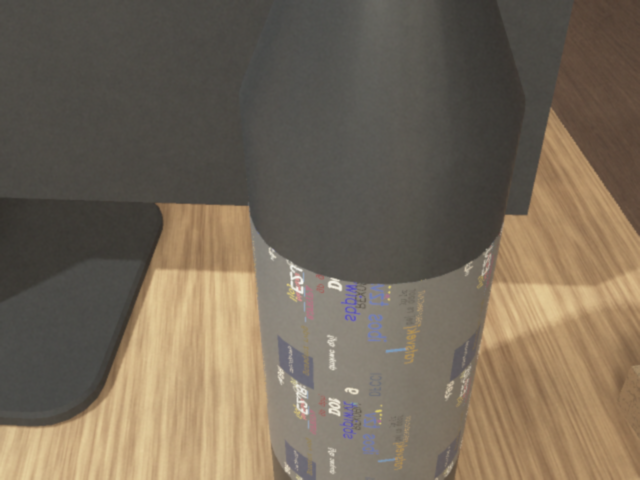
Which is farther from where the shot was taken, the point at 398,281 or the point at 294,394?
the point at 294,394

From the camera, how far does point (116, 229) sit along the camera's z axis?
0.43 meters

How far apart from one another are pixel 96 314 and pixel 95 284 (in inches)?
0.92

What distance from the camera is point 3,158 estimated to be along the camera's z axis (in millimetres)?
340

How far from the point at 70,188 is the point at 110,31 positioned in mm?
87

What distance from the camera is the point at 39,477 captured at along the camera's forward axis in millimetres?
318

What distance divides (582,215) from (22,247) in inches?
13.21

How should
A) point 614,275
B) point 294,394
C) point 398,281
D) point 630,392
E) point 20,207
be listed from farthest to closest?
point 20,207 → point 614,275 → point 630,392 → point 294,394 → point 398,281

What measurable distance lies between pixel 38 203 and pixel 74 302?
98 mm

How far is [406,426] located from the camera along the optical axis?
0.23 m

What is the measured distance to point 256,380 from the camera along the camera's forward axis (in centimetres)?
35.8

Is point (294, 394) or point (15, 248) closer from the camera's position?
point (294, 394)

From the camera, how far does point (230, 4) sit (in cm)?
28.5

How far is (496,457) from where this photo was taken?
1.061 feet

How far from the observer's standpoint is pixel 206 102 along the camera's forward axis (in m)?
0.31

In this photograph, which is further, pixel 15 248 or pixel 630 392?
pixel 15 248

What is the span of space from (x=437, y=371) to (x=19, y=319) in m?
0.25

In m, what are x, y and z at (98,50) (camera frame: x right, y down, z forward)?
(-0.091, -0.078, 0.302)

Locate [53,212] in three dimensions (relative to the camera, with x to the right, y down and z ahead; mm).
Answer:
(-162, -17, 447)

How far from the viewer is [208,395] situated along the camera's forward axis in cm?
35.1

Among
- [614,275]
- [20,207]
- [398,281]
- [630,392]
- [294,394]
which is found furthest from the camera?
[20,207]

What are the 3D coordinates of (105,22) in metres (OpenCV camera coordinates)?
(-0.086, -0.087, 0.294)

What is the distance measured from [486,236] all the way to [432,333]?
3.2cm
